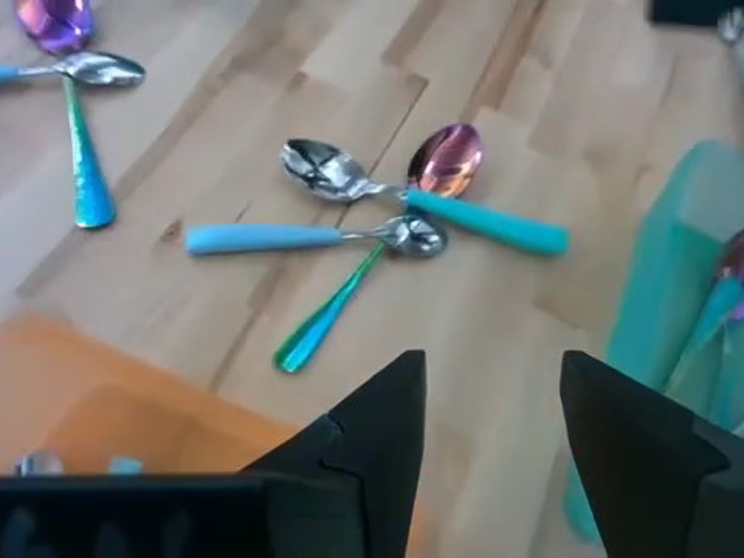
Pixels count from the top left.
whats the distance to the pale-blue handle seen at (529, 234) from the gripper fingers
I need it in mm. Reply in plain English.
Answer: That's about 229 millimetres.
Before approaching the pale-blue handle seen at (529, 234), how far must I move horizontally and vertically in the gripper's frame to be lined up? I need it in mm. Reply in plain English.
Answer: The in-plane displacement from the gripper axis to the pale-blue handle seen at (529, 234) amounts to 41 millimetres right and 27 millimetres down.
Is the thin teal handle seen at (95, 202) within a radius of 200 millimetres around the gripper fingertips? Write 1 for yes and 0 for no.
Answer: 0
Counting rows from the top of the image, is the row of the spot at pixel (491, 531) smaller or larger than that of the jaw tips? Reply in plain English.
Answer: The row number is larger for the spot at pixel (491, 531).
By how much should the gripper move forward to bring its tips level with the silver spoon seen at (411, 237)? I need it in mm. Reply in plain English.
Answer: About 213 millimetres along the axis.
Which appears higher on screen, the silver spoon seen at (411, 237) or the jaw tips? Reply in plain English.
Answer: In the picture, the silver spoon seen at (411, 237) appears higher than the jaw tips.
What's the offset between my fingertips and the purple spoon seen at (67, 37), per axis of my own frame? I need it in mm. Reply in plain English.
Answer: About 263 millimetres left, 96 millimetres up and 265 millimetres forward.
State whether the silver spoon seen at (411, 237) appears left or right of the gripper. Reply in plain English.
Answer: left
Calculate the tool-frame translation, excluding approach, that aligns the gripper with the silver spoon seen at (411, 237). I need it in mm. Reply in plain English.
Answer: To line the gripper up with the silver spoon seen at (411, 237) in its own frame, it should move 35 millimetres left and 26 millimetres down.
